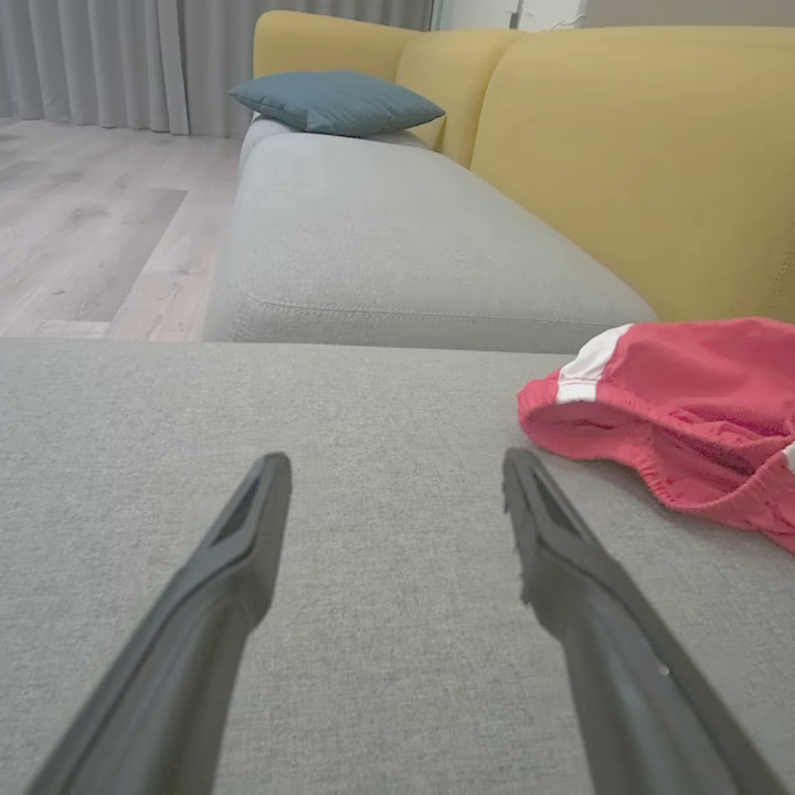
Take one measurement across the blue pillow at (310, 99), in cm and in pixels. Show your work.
Physical span ≈ 65.6 cm
Edges: (230, 91), (444, 113)
Apparent span = √((444 − 230)² + (113 − 91)²) = 215 px
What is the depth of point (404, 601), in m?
0.215
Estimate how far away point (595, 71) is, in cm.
94.0
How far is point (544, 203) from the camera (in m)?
1.072
